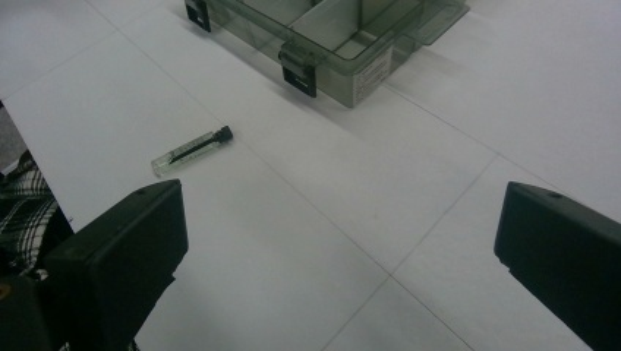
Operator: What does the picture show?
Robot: A small clear vial with a black cap lies on a white surface near a greenish see-through compartment box, with dark gripper jaws at the sides and some plaid fabric at the left edge.
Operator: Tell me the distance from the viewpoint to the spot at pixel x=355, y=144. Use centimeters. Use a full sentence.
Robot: Looking through the camera, the spot at pixel x=355, y=144 is about 19.2 centimetres away.
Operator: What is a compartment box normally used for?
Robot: It is used for storing and sorting small items.
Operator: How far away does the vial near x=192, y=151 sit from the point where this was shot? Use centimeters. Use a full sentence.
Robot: The vial near x=192, y=151 sits 19.9 centimetres from the camera.
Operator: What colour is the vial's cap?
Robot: The cap is black.
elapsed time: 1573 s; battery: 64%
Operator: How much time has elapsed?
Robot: 1573 s
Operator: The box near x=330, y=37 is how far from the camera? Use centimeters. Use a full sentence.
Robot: The box near x=330, y=37 sits 21.7 centimetres from the camera.
